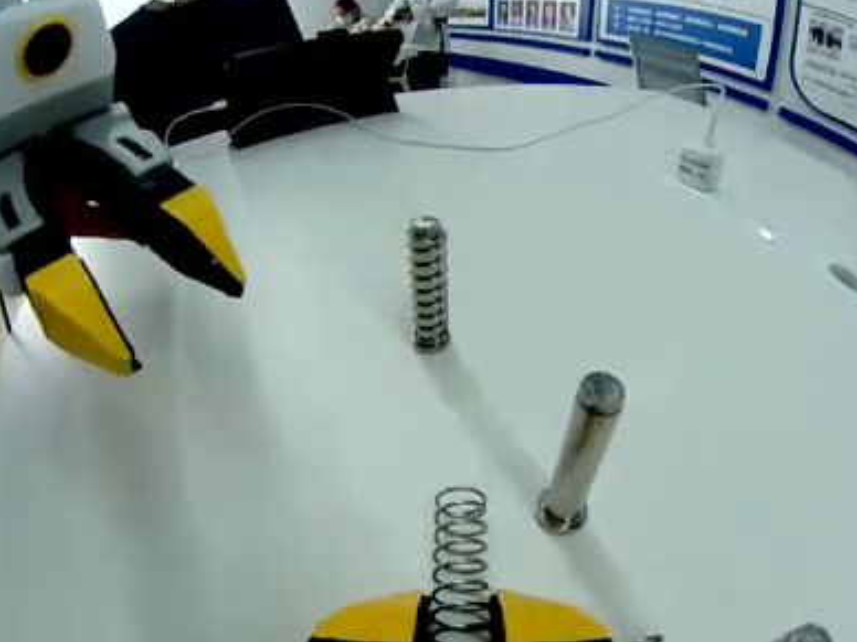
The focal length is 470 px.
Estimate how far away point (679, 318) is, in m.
0.22
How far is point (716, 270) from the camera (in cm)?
26.0
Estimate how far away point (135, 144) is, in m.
0.14
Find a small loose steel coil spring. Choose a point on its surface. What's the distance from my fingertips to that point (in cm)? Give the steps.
Where the fingertips would meet: at (475, 588), depth ≈ 12.5 cm
Small loose steel coil spring: at (460, 548), depth ≈ 13.3 cm
Forward = object depth − fingertip depth = 13.3 − 12.5 = 0.8 cm
Right of the fingertips ≈ -0.4 cm
Down from the fingertips ≈ -1.0 cm
Distance = √(forward² + right² + down²) = √(0.8² + (-0.4)² + (-1.0)²) = 1.3 cm
